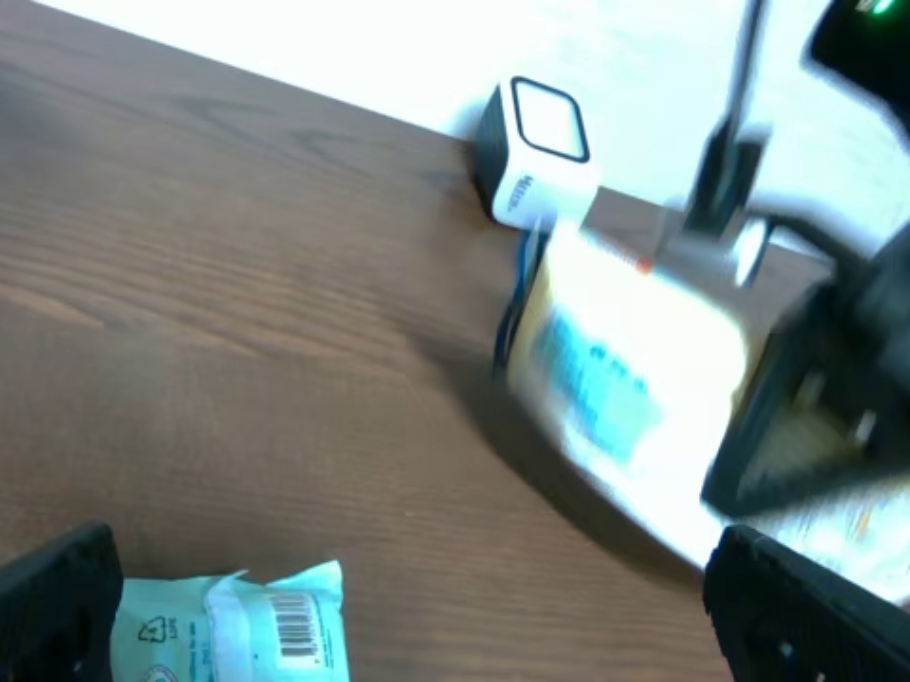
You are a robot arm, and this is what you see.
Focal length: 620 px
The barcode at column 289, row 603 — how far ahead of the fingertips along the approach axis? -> Approx. 7.7 centimetres
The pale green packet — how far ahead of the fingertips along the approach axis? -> Approx. 6.1 centimetres
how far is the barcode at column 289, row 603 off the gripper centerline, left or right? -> Left: 4.0 centimetres
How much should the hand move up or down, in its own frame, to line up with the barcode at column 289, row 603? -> Down: 9.9 centimetres
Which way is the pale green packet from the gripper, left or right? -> Left
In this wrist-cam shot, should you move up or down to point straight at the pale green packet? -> Down
